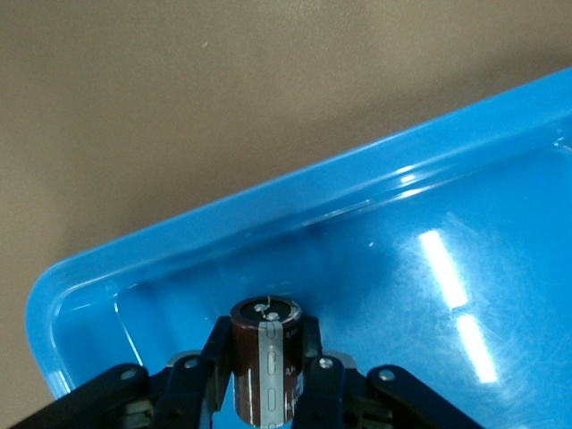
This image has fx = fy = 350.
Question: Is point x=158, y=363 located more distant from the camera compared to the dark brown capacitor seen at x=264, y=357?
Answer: Yep.

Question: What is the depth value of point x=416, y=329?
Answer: 15.2cm.

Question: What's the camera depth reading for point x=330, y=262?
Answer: 15.2cm.

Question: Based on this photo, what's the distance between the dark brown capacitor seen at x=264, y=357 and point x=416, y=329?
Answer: 6.8cm.

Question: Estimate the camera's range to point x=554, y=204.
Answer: 13.4cm.

